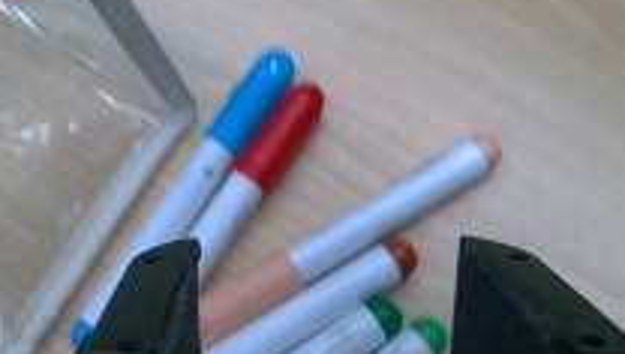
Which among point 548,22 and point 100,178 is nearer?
point 100,178

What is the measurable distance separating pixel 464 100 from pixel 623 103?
62mm

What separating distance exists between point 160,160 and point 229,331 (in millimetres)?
75

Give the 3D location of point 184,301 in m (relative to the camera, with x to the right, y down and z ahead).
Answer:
(-0.018, 0.017, 0.088)

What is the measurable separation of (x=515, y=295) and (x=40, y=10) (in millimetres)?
260

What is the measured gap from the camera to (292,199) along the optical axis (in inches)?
9.91

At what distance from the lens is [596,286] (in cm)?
24.0

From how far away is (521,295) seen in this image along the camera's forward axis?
0.084 metres

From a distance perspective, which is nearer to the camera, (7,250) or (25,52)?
(7,250)

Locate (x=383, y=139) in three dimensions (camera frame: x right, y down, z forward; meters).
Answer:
(0.027, -0.014, 0.262)

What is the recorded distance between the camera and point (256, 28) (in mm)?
280

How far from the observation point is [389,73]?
10.74 inches

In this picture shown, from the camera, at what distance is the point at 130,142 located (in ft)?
0.850

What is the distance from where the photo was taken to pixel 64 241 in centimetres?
24.3

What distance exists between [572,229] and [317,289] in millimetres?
100

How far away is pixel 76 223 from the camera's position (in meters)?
0.246

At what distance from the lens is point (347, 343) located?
21.8 cm

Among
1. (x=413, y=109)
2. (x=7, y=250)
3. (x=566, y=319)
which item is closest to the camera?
(x=566, y=319)

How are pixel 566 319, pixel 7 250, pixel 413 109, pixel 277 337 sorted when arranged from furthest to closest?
pixel 413 109
pixel 7 250
pixel 277 337
pixel 566 319

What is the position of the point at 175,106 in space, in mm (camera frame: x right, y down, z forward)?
(-54, -27, 258)

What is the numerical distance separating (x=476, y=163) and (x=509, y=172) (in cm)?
2.1

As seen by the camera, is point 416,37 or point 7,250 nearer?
point 7,250

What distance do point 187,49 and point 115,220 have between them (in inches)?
3.17
